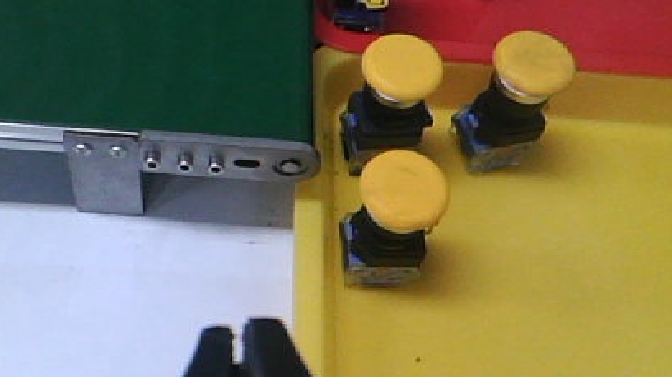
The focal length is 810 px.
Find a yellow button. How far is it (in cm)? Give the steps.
Location: (401, 183)
Opposite edges: (361, 191), (448, 191)
Size in pixels = 448 - 361 = 87 px
Physical size ≈ 3.6 cm
Distance from the camera = focal length × physical size / size in pixels = 810 × 3.6 / 87 = 33.5 cm
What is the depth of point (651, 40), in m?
0.491
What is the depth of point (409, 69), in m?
0.372
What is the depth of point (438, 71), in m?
0.373
